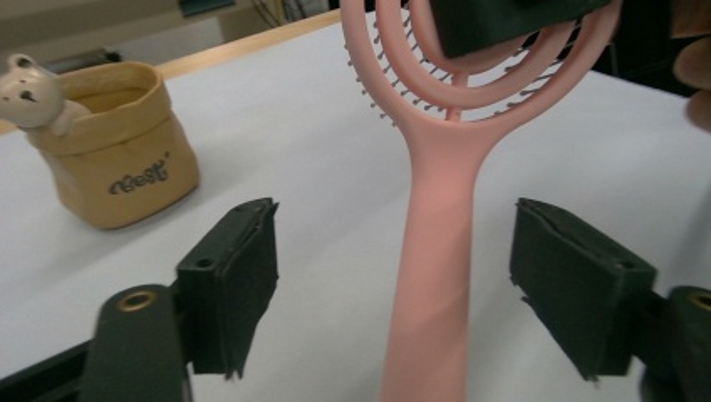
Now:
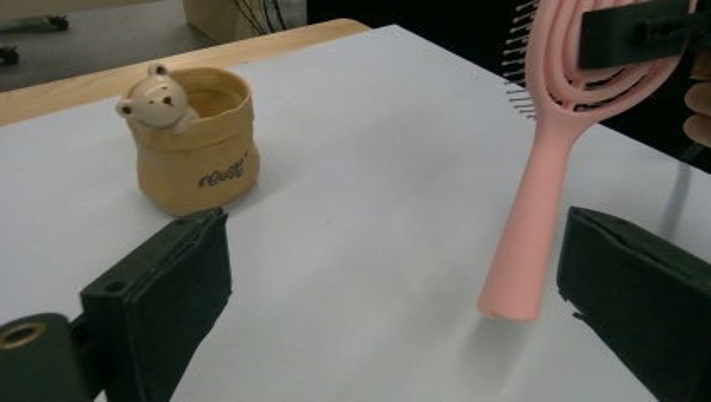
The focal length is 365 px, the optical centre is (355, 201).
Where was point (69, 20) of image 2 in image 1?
[122, 54]
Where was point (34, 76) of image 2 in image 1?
hidden
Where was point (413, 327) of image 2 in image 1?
[347, 355]
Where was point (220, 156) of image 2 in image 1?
[128, 158]
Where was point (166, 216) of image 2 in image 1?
[93, 229]
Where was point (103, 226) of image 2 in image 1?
[24, 244]
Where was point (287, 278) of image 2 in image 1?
hidden
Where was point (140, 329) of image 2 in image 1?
on the gripper
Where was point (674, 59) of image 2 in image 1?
moved
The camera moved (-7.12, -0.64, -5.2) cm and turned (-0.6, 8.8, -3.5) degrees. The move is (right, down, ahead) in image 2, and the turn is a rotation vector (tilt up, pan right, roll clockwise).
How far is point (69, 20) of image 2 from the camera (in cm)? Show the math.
Same point in image 1: (122, 54)
Lens distortion: small
Corrected for the turn = (122, 54) rotated by (0.6, -8.8, 3.5) degrees = (44, 14)
Parallax in x = 44 - 69 = -25 px
Pixels from centre = 44 - 355 = -311 px
Depth = (focal length × move right - pixels from centre × move ahead) / parallax = (365 × (-7.12) - (-311) × (-5.2)) / (-25) = (-2598.8 - 1617.2) / (-25) = -4216 / (-25) = 168.6 cm
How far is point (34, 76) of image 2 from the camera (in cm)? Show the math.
Same point in image 1: hidden, so can't triangulate
Depth ≈ 137.3 cm
